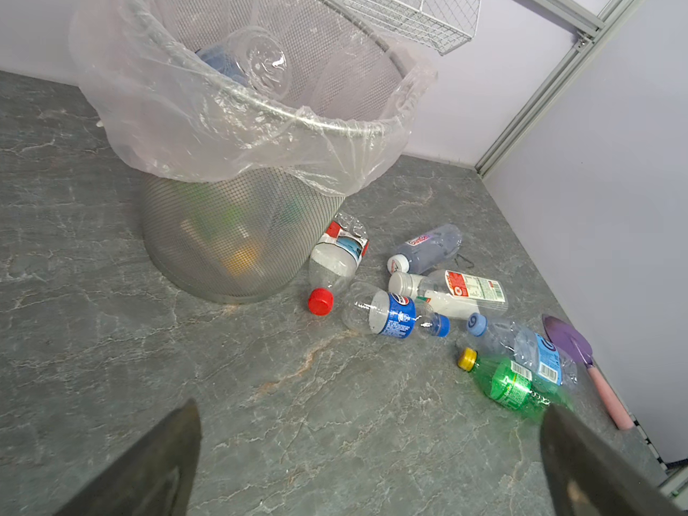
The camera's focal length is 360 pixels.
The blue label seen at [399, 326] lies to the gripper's right.
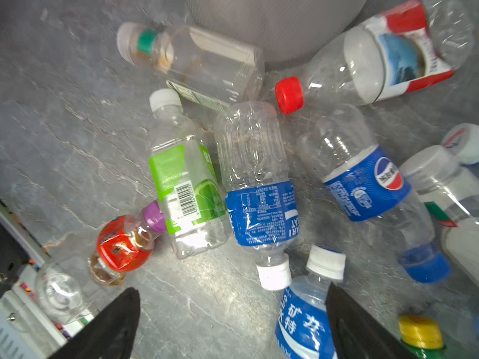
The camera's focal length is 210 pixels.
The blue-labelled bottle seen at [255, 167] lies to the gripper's right.
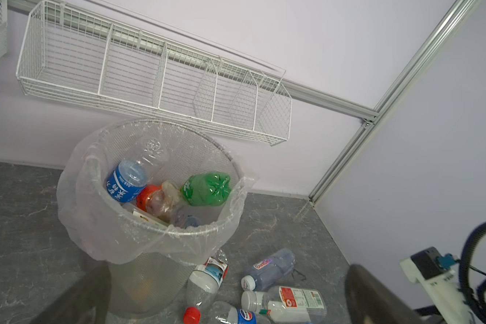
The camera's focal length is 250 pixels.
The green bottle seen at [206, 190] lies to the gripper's left.
